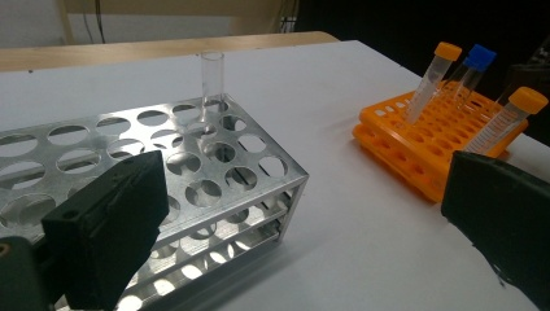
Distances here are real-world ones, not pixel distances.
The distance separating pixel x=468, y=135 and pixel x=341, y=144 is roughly fourteen centimetres.
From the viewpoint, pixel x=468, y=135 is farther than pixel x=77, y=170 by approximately seventeen centimetres.
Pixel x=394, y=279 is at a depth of twenty-two centimetres.
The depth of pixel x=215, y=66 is eighteen centimetres.
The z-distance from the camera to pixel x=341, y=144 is thirty-three centimetres.
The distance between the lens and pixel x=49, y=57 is thirty-seven centimetres.
